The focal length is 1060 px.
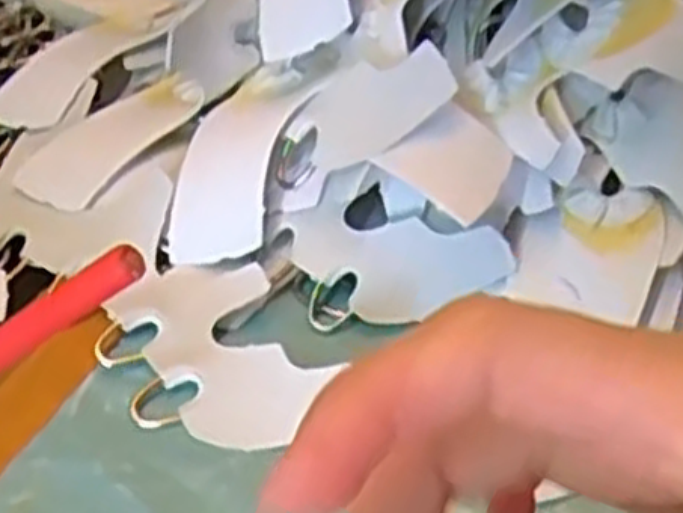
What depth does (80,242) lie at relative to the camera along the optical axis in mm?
404

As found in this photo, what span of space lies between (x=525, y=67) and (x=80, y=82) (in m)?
0.191

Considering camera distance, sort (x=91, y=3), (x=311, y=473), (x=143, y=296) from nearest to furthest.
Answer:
(x=311, y=473)
(x=143, y=296)
(x=91, y=3)

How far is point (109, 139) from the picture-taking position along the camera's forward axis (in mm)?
427

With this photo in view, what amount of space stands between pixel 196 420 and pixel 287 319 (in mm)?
57

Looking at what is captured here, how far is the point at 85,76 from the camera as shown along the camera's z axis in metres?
0.450

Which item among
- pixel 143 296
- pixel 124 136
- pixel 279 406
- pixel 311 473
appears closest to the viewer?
pixel 311 473

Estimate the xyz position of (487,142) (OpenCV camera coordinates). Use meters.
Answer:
(0.050, -0.039, 0.367)

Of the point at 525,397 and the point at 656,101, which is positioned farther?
the point at 656,101

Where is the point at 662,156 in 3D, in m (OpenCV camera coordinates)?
(0.107, -0.033, 0.359)

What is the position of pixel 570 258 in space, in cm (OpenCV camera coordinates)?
(7.8, 0.1, 36.8)

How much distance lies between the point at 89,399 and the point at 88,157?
0.106m

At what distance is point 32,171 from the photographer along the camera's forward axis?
1.395ft

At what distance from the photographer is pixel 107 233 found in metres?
0.404

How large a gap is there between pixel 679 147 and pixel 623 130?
2.0 cm

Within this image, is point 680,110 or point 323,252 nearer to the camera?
point 680,110

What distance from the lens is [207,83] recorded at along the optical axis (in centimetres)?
41.6

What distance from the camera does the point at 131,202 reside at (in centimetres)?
40.6

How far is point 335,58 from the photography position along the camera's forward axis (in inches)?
15.80

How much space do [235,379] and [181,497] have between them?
0.045m

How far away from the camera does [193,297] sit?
387mm

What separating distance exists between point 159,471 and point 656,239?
7.06 inches

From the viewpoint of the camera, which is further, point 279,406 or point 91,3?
point 91,3
